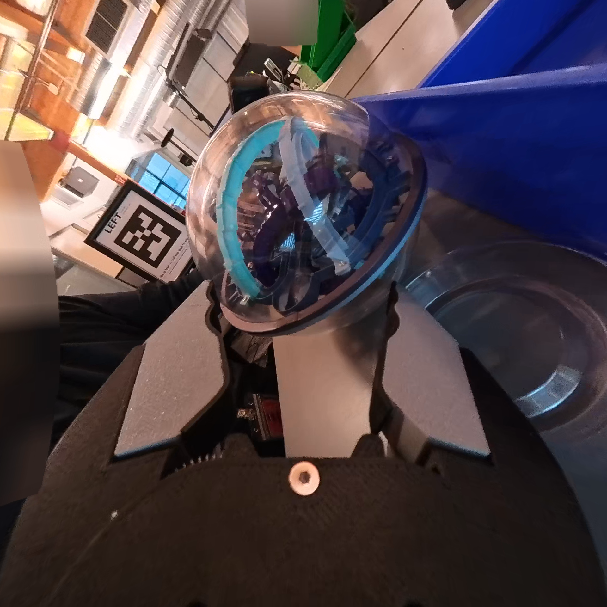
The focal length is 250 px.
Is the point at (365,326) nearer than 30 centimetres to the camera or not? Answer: Yes.
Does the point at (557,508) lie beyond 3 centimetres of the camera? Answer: Yes.
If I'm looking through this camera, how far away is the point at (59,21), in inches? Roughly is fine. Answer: 133 inches.
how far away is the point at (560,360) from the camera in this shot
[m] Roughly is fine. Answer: 0.11 metres.
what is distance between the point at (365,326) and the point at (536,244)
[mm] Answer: 113 millimetres.
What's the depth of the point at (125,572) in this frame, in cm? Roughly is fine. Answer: 4 centimetres.
